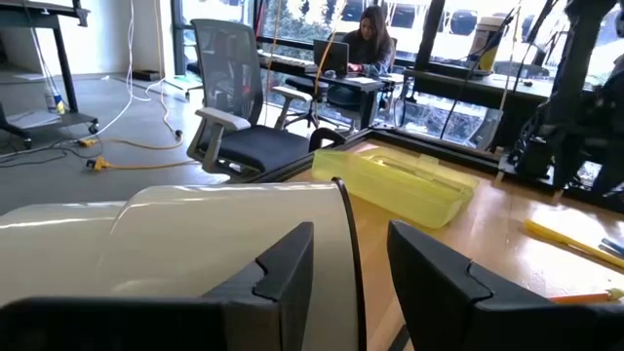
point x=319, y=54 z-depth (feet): 7.8
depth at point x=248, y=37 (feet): 6.1
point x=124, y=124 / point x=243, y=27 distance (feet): 6.6
